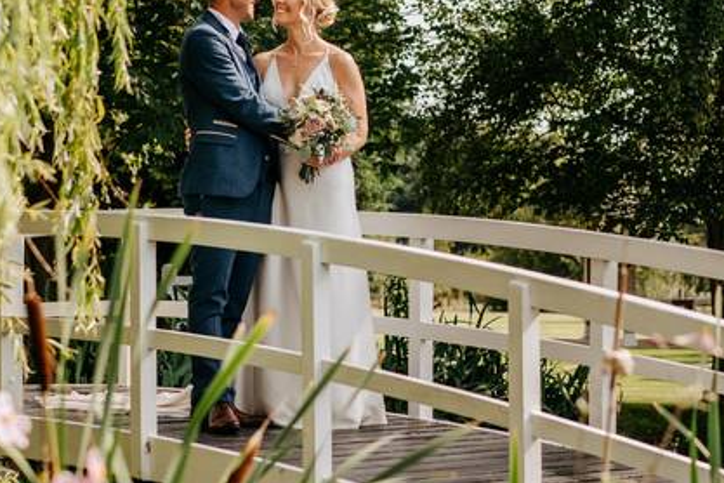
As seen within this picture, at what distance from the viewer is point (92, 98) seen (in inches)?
188

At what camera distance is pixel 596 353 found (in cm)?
685

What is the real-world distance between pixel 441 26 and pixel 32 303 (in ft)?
45.9

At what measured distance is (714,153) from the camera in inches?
540

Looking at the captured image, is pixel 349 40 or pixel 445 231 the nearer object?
pixel 445 231

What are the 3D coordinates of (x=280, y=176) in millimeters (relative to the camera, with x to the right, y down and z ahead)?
(-333, -268, 7083)

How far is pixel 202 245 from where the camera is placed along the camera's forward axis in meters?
6.79

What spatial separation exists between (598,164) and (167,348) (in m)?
8.55

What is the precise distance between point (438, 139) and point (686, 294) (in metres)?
9.15

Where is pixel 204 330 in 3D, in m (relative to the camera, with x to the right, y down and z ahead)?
(-0.63, 0.36, 6.95)

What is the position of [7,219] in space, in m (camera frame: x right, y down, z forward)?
(-0.72, -0.04, 3.54)

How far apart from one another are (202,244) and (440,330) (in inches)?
60.2

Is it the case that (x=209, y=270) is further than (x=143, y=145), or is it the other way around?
(x=143, y=145)

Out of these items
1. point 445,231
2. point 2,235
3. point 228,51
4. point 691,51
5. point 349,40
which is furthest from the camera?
point 349,40

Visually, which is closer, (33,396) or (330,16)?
(330,16)

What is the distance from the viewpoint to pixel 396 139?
1718 cm

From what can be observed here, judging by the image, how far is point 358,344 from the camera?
721cm

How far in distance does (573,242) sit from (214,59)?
73.6 inches

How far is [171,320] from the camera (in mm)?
9109

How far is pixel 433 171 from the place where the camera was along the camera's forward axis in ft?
50.1

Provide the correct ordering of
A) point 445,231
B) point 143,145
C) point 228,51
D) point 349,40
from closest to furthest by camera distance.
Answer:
point 228,51
point 445,231
point 143,145
point 349,40

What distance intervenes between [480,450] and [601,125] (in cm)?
765

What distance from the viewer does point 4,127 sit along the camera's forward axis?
144 inches
